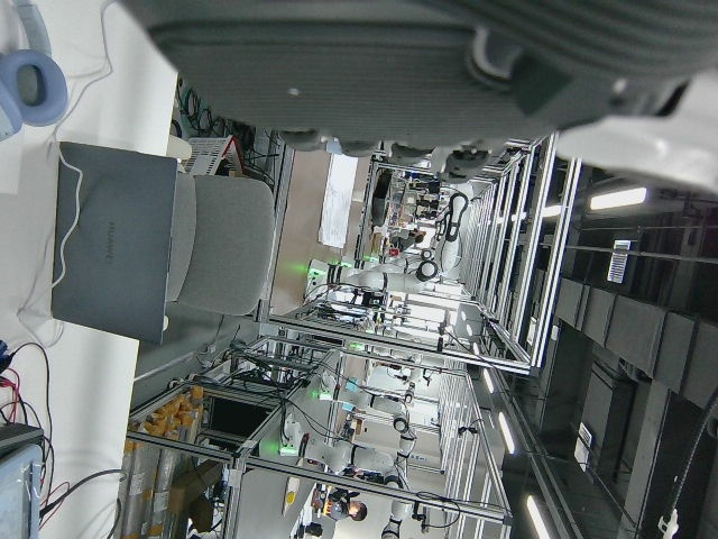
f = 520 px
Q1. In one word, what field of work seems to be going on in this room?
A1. Robotics

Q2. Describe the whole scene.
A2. This is a sideways view of a large indoor workspace with white robot arms mounted among rows of metal frames. A dark grey laptop and blue headphones rest on a white table, with a grey chair beside it. Long ceiling lights and dark ducts run overhead, and loose cables are visible in several places.

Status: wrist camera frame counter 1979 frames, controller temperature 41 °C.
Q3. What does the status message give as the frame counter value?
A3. 1979 frames

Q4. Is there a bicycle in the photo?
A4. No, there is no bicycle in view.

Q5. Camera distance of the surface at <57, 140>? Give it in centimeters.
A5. About 85.3 cm from the camera.

